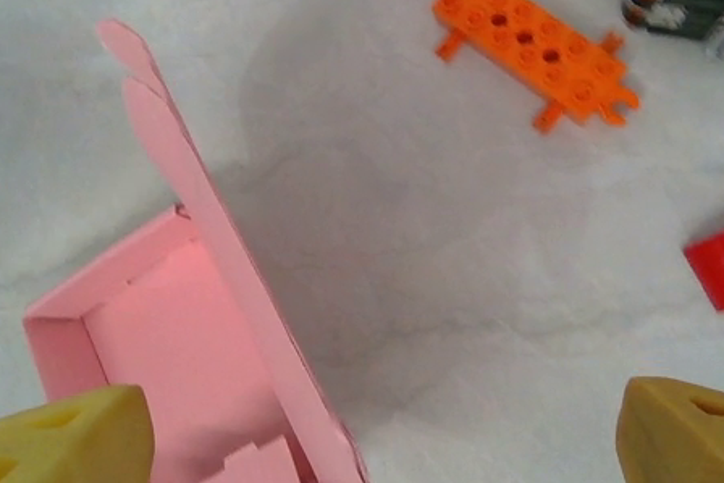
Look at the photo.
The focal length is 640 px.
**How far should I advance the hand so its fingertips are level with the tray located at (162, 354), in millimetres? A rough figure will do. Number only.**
203

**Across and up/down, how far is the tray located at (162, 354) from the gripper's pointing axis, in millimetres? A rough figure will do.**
left by 119, down by 170

